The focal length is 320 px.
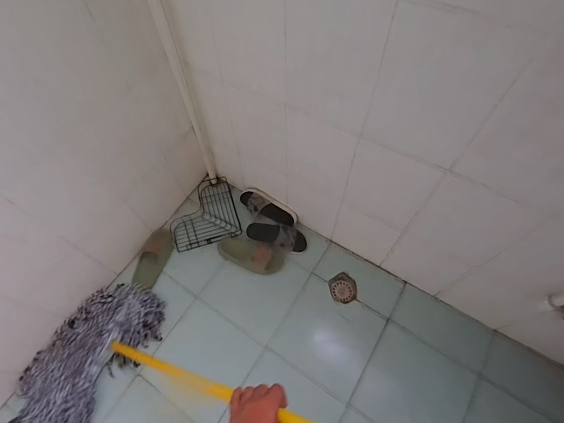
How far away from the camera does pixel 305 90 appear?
721mm

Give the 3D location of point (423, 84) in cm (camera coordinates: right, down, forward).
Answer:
(23.9, -21.5, 56.1)

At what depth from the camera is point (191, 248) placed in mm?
1231

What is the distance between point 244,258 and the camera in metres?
1.154

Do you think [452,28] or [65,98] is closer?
[452,28]

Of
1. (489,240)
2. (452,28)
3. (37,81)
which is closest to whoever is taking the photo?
(452,28)

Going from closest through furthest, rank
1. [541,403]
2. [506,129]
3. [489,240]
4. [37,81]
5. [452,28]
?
[452,28]
[506,129]
[37,81]
[489,240]
[541,403]

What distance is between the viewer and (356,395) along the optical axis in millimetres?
998

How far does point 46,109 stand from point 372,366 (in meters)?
1.138

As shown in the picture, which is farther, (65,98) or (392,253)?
(392,253)

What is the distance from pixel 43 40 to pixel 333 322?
1065 mm

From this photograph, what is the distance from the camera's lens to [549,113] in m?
0.532

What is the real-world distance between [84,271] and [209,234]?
1.449 feet

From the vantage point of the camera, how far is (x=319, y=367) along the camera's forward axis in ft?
3.400

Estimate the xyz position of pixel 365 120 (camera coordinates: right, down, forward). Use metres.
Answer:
(0.176, -0.193, 0.694)

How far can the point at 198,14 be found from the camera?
72.8 centimetres

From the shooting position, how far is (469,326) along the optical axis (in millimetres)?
1046

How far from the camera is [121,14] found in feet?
2.464

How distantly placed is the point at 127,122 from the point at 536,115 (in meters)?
0.936

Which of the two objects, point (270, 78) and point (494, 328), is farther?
point (494, 328)

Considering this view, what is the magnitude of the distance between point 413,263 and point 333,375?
432 millimetres

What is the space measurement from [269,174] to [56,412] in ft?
3.222

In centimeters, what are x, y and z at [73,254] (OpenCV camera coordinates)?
(-63.5, 13.0, 95.7)
